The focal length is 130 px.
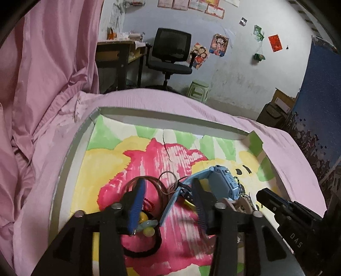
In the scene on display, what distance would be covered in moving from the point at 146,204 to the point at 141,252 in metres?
0.06

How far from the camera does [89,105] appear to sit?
0.46 meters

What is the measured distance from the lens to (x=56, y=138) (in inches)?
12.64

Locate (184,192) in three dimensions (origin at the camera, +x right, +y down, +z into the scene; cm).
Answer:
(1.9, 5.4, 15.0)

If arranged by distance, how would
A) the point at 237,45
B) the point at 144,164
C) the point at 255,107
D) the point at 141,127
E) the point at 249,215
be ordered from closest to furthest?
1. the point at 249,215
2. the point at 144,164
3. the point at 141,127
4. the point at 237,45
5. the point at 255,107

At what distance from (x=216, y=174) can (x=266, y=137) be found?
15.84 inches

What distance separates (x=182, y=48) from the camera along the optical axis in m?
1.30

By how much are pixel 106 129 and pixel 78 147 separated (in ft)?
0.21

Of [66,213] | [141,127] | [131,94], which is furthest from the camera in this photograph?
[131,94]

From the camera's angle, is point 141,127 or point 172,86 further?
point 172,86

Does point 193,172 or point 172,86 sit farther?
point 172,86

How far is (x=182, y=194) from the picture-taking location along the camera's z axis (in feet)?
0.50

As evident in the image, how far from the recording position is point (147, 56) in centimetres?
124.1

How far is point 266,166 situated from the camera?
0.23 meters

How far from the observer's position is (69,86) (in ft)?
1.52

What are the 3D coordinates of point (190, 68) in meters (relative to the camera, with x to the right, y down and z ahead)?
(0.256, -0.915, 1.301)

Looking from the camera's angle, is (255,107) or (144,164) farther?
(255,107)

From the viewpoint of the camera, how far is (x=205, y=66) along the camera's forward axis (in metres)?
1.66

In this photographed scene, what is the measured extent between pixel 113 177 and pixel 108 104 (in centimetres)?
25.2

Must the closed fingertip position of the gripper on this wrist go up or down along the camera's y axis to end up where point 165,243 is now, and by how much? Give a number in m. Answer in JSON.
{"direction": "down", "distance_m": 0.065}

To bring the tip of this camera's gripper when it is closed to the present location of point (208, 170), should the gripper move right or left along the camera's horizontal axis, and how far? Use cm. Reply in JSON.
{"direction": "right", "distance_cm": 5.1}

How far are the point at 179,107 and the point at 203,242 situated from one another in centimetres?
31.9

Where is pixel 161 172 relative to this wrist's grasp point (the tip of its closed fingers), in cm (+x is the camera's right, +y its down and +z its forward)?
(-0.8, -0.2, 4.7)

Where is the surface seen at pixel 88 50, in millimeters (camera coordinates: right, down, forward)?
(-435, -535, 466)

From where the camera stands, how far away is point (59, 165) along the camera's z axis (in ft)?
0.46

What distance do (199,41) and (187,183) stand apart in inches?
80.03

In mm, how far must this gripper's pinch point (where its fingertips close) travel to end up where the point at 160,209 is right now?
38
